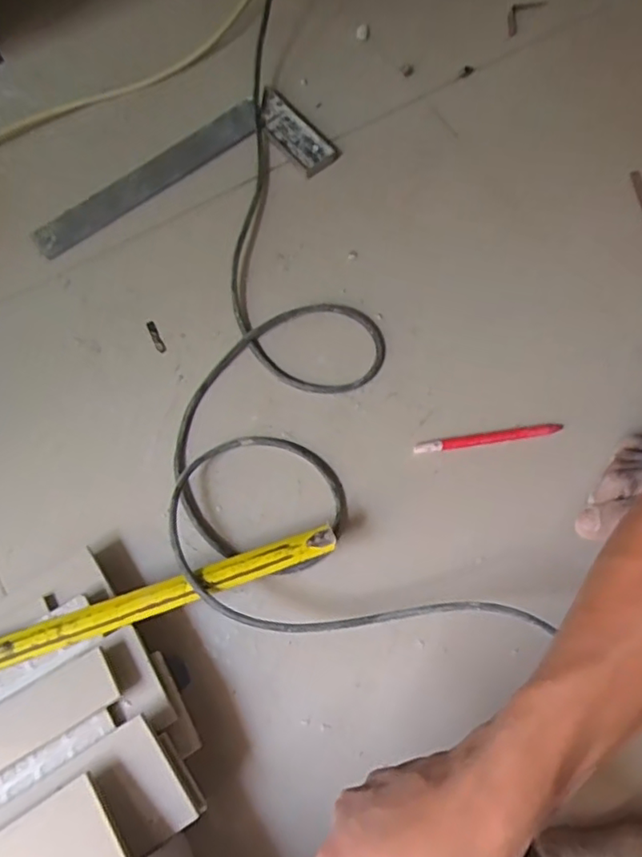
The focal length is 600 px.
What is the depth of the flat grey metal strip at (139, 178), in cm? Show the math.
Edge pixels: (38, 248), (253, 115)
Actual size ~ 26.5 cm
Apparent size = sqrt((253 - 38)**2 + (248 - 115)**2) = 253 px
Distance from the camera = focal length * actual size / apparent size = 600 * 26.5 / 253 = 62.8 cm
